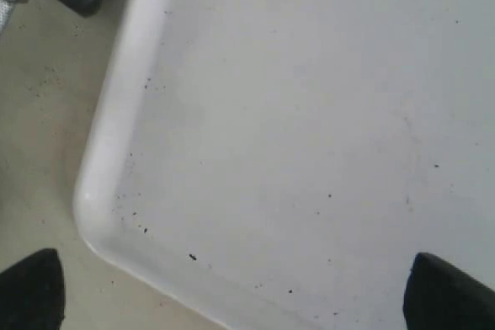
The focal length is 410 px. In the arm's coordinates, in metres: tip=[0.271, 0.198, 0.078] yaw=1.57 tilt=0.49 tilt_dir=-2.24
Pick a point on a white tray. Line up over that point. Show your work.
White tray: pixel (258, 102)
Where the gripper would land: (300, 230)
Gap right in the picture ≈ -0.022 m
Gap up in the picture ≈ 0.060 m
Picture right, in the arm's axes = (cos(yaw), sin(yaw)) = (cos(1.57), sin(1.57)) = (0.001, 1.000)
Picture up, in the arm's axes = (-sin(yaw), cos(yaw)) = (-1.000, 0.001)
Move = gap right × picture right + gap up × picture up = -0.022 × (0.001, 1.000) + 0.060 × (-1.000, 0.001) = (-0.060, -0.022) m
Target = tip + move = (0.271, 0.198) + (-0.060, -0.022) = (0.211, 0.176) m
Length of the move = √((-0.060)² + (-0.022)²) = 0.064 m
Already lined up (within 0.02 m)? 0.064 ≥ 0.02, so no
